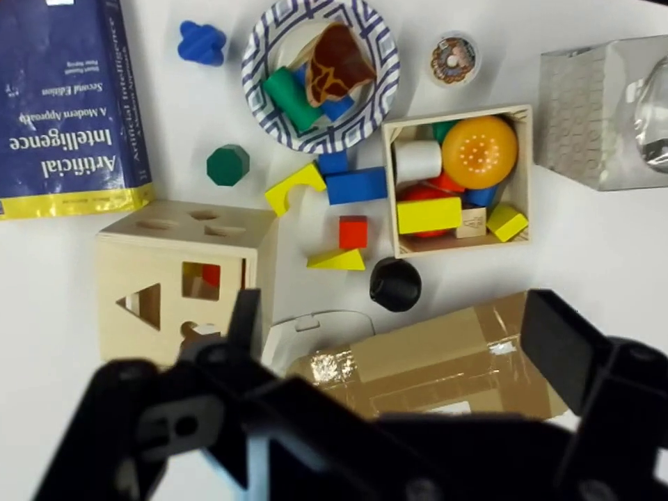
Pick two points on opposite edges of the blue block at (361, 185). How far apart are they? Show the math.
Physical size ≈ 5.9 cm
Edge pixels: (327, 190), (385, 182)
Size in pixels = √((385 − 327)² + (190 − 182)²) = 59 px
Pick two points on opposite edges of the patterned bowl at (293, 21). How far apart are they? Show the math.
Physical size ≈ 14.9 cm
Edge pixels: (241, 77), (399, 77)
Size in pixels = 399 − 241 = 158 px
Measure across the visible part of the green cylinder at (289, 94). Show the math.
Physical size ≈ 6.0 cm
Edge pixels: (272, 74), (313, 124)
Size in pixels = √((313 − 272)² + (124 − 74)²) = 65 px
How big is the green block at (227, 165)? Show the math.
Physical size ≈ 4.4 cm
Edge pixels: (212, 179), (244, 150)
Size in pixels = √((244 − 212)² + (179 − 150)²) = 43 px
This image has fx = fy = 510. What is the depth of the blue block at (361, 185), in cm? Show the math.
Depth = focal length × physical size ÷ size in pixels = 510 × 5.9 ÷ 59 = 51.0 cm
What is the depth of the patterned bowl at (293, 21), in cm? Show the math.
Depth = focal length × physical size ÷ size in pixels = 510 × 14.9 ÷ 158 = 48.1 cm
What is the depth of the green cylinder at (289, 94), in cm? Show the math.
Depth = focal length × physical size ÷ size in pixels = 510 × 6.0 ÷ 65 = 47.1 cm
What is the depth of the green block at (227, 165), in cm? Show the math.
Depth = focal length × physical size ÷ size in pixels = 510 × 4.4 ÷ 43 = 52.2 cm
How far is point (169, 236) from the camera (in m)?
0.435
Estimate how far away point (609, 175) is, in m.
0.401
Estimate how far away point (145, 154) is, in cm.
54.4
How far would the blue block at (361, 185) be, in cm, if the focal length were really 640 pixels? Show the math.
Depth = focal length × physical size ÷ size in pixels = 640 × 5.9 ÷ 59 = 64.0 cm
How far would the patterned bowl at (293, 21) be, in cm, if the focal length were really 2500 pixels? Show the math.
Depth = focal length × physical size ÷ size in pixels = 2500 × 14.9 ÷ 158 = 235.8 cm
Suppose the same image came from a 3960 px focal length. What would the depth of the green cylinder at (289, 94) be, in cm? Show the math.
Depth = focal length × physical size ÷ size in pixels = 3960 × 6.0 ÷ 65 = 365.5 cm
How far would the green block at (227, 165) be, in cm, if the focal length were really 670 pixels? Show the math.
Depth = focal length × physical size ÷ size in pixels = 670 × 4.4 ÷ 43 = 68.6 cm
